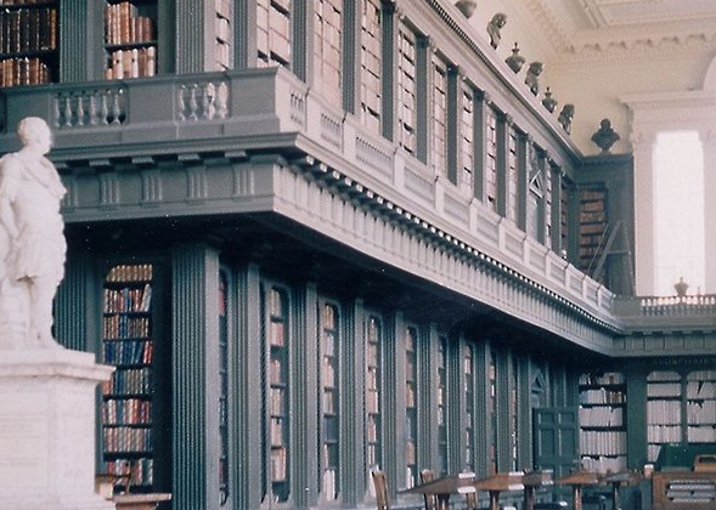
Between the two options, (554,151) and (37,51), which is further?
(554,151)

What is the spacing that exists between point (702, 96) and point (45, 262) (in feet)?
71.6

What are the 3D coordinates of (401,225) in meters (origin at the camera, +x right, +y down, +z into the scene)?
(0.38, -0.26, 14.88)

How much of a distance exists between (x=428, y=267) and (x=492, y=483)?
230 cm

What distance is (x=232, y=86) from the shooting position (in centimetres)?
1194

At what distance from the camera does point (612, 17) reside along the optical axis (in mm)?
29731

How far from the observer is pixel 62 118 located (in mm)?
12353

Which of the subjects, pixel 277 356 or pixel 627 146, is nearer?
pixel 277 356

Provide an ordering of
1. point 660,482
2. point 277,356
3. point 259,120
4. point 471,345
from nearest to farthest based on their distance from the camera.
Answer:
point 259,120 < point 277,356 < point 471,345 < point 660,482

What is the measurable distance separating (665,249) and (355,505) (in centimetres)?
1513

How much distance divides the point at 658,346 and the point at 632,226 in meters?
3.01

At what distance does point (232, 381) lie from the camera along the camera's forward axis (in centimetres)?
1320

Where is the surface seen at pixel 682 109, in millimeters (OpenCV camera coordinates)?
(5598, -2506, 29524)

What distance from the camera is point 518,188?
23888 mm

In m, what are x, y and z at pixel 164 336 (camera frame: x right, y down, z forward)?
(-1.46, 0.62, 12.84)

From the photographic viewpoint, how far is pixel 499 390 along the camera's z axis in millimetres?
22691

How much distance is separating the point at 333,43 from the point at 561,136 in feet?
37.9

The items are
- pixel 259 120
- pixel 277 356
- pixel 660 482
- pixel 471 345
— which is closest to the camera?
pixel 259 120

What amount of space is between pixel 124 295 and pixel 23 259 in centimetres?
388

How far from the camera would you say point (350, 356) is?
16009 millimetres

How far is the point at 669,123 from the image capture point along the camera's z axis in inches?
1163

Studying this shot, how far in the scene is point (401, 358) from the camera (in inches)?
696

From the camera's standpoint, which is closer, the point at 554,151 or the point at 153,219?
the point at 153,219
